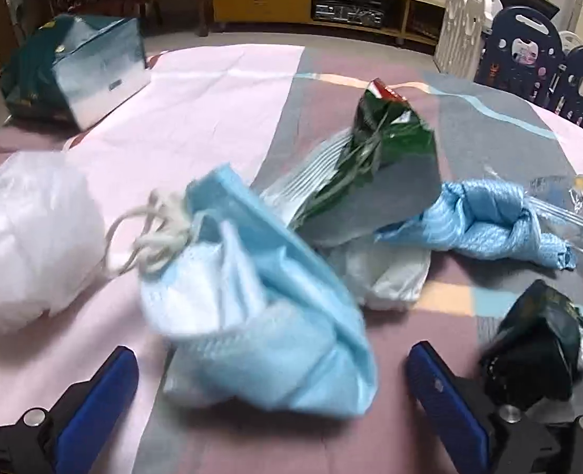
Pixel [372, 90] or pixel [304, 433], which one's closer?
Pixel [304, 433].
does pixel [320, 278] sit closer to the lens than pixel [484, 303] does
Yes.
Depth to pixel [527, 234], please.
That's 119 millimeters.
